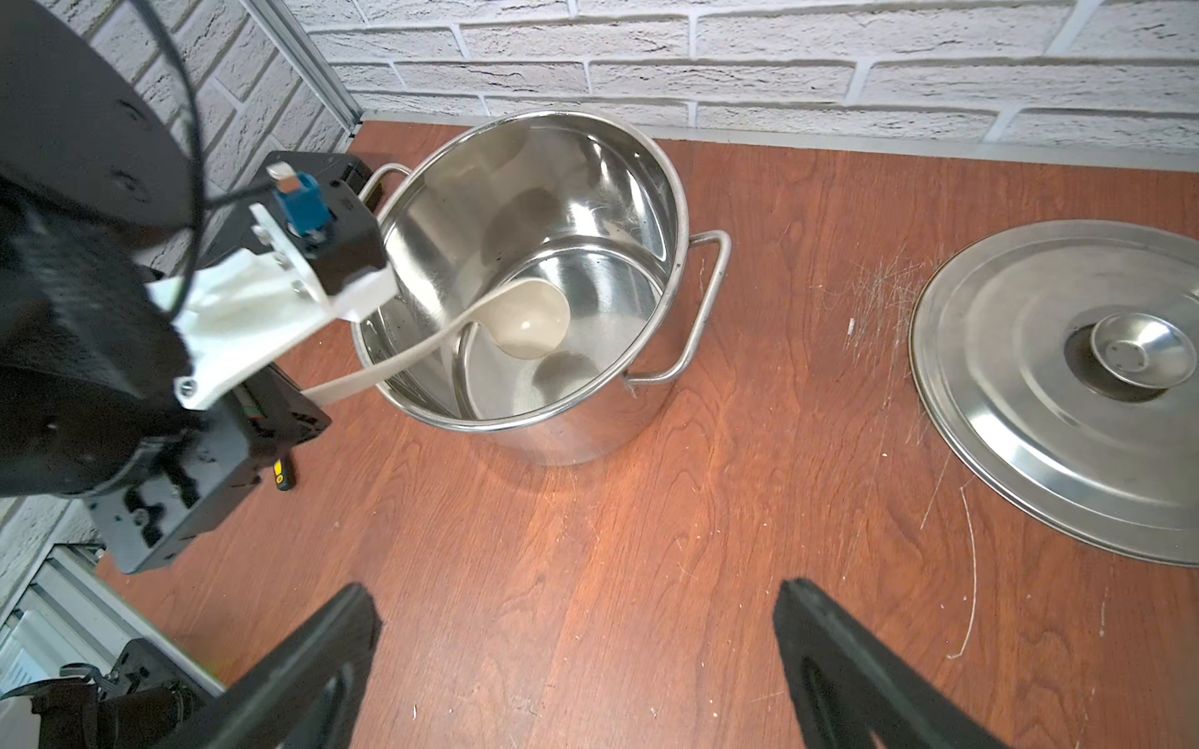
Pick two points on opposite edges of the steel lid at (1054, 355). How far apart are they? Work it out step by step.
True span: about 25.2 cm
Edge pixels: (1054, 221), (1054, 526)
Apparent span = 526 - 221 = 305 px
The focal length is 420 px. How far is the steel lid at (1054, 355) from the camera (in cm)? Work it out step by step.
Depth = focal length * true span / apparent span = 420 * 25.2 / 305 = 34.7 cm
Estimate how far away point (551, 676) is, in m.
0.351
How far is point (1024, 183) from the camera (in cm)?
40.6
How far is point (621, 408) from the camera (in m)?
0.319
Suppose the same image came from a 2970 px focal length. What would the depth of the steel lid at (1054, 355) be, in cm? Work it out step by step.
Depth = focal length * true span / apparent span = 2970 * 25.2 / 305 = 245.4 cm
